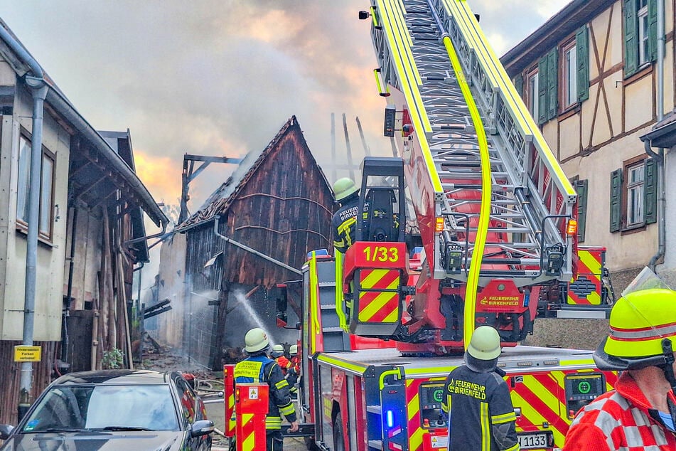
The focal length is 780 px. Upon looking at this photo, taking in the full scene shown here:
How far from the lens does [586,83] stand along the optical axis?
14977 mm

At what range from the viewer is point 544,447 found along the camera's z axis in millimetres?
5777

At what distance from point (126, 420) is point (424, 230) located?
2912mm

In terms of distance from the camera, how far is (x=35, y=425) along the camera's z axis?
623 centimetres

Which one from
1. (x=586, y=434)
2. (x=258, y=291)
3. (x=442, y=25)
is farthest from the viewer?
(x=258, y=291)

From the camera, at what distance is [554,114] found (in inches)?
647

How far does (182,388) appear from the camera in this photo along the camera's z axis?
289 inches

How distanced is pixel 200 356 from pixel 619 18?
14.2 metres

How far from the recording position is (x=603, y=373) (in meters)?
6.06

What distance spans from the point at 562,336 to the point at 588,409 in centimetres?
1365

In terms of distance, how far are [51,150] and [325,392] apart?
553cm

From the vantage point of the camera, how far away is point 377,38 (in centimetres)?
950

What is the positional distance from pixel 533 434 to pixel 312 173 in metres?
17.2

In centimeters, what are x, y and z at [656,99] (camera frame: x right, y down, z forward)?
(523, -207, 1278)

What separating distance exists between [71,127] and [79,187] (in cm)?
236

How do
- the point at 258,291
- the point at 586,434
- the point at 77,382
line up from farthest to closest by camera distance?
the point at 258,291, the point at 77,382, the point at 586,434

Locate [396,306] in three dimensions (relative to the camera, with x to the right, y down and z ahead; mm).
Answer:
(495, 686, 6617)

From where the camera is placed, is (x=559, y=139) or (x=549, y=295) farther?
(x=559, y=139)

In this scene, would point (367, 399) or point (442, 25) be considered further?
point (442, 25)

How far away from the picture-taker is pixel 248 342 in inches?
280

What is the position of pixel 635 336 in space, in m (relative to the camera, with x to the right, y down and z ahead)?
(0.86, 0.32, 2.26)

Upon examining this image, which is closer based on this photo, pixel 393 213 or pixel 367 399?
pixel 367 399

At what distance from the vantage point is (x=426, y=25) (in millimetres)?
9383
